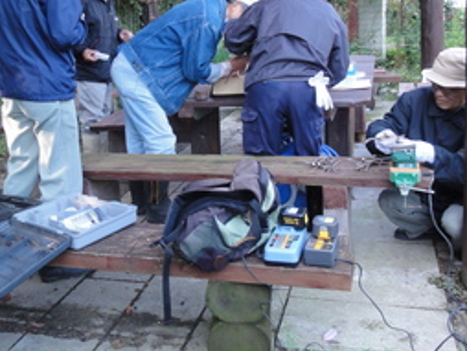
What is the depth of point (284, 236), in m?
2.391
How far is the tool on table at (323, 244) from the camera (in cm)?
230.6
